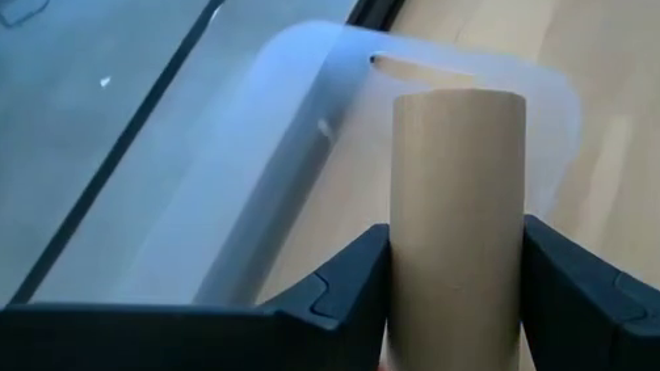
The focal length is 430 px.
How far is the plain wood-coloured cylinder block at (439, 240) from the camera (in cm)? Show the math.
True size ≈ 2.7 cm
Edges: (391, 240), (520, 242)
Apparent size = √((520 - 391)² + (242 - 240)²) = 129 px
Depth = focal length · true size / apparent size = 430 · 2.7 / 129 = 9.0 cm
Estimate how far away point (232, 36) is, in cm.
158.1
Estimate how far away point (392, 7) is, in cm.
28.7
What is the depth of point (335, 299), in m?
0.063
